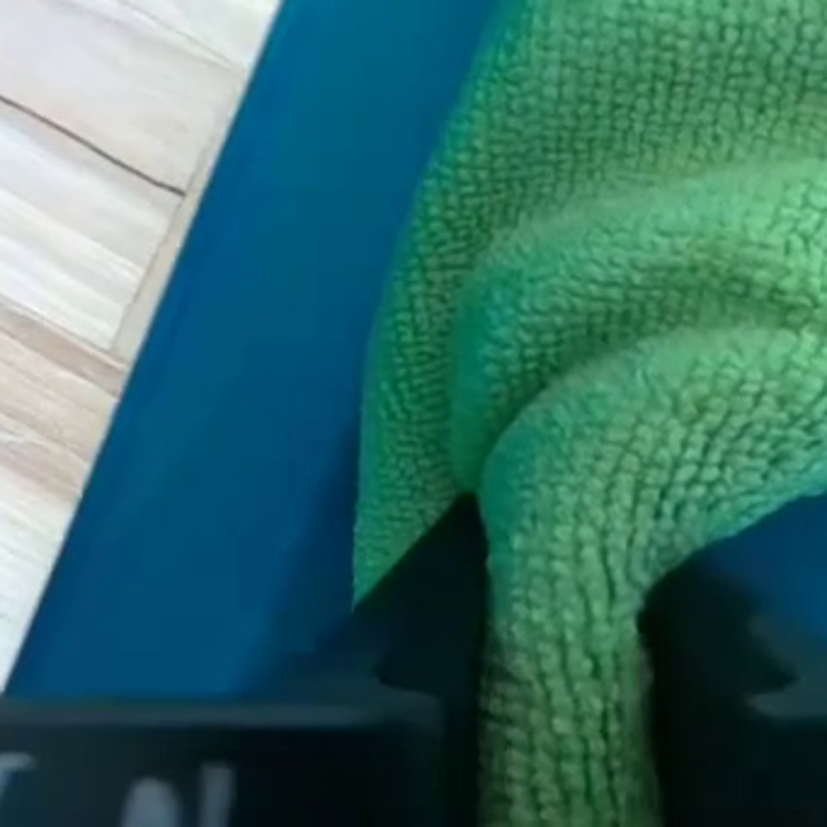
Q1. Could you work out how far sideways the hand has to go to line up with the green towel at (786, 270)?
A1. right: 0.9 in

